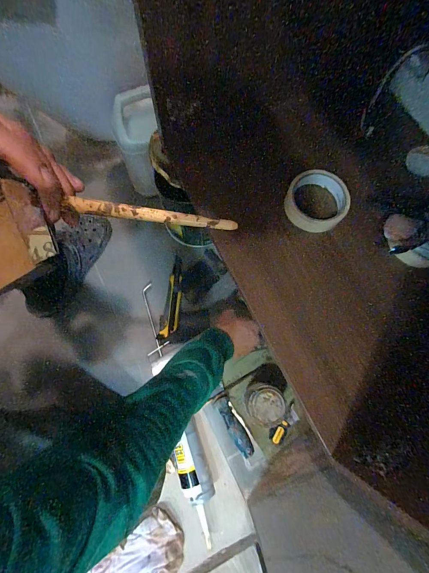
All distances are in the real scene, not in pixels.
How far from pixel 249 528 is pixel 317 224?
1.878ft

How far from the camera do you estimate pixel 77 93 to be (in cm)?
52.1

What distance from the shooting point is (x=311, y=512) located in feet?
1.646

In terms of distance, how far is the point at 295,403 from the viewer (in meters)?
0.595

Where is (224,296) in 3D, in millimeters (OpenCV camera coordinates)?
(24, 24, 655)

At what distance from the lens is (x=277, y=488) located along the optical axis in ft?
1.825

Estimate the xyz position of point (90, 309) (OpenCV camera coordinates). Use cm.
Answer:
(-28.2, 5.2, 63.7)

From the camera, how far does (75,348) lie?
0.605 meters

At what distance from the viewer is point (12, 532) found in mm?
278

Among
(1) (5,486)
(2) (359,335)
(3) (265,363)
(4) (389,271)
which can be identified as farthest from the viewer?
(3) (265,363)

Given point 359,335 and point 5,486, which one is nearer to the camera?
point 5,486

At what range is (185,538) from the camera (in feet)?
1.756

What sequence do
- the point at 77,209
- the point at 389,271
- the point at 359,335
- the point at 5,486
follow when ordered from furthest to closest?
the point at 359,335, the point at 389,271, the point at 5,486, the point at 77,209

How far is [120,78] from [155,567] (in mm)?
863

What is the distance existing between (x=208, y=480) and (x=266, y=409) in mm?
169

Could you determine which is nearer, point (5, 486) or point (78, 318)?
point (5, 486)

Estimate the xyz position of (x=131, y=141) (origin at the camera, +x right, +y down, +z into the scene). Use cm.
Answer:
(-16.1, -28.1, 54.5)

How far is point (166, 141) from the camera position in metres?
0.500

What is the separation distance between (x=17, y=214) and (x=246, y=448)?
0.565 meters

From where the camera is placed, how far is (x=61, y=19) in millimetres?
386

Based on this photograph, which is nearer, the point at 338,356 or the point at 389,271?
the point at 389,271

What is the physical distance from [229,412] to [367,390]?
0.872 feet

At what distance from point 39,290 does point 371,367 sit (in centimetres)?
68.5
